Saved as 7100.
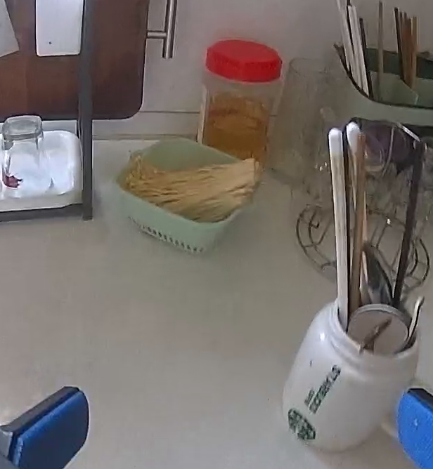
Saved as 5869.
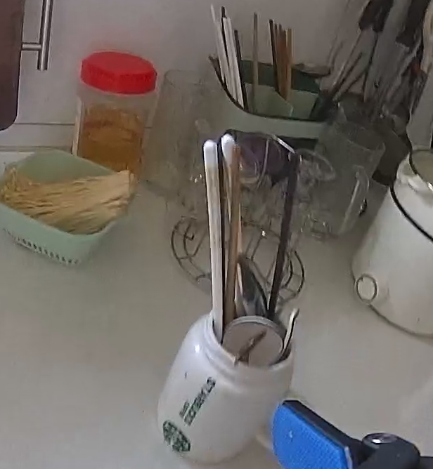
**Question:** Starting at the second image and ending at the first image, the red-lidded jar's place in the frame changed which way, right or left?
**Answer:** right

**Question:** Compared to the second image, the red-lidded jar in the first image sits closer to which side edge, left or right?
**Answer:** right

